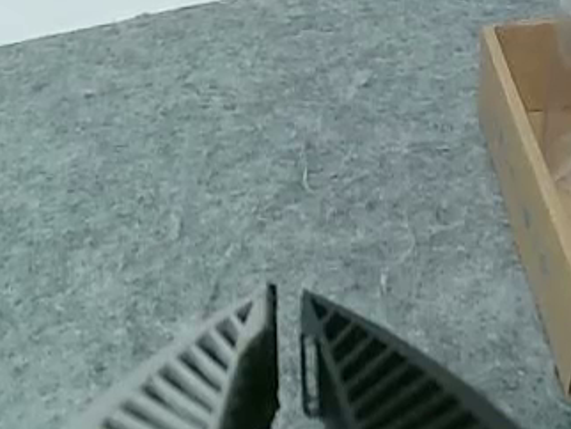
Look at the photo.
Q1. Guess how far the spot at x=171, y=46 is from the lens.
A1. I'd estimate 15.6 inches.

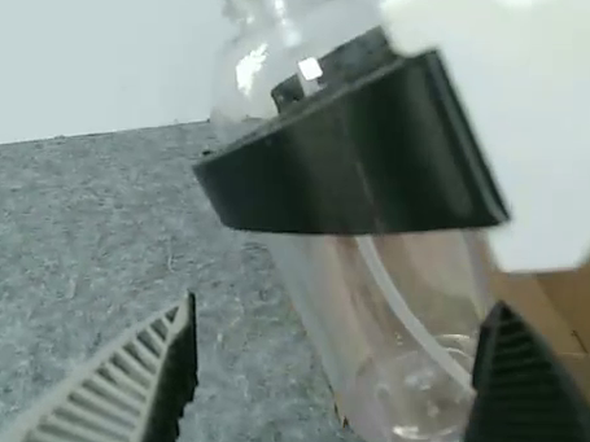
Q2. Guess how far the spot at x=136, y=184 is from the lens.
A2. I'd estimate 14.8 inches.

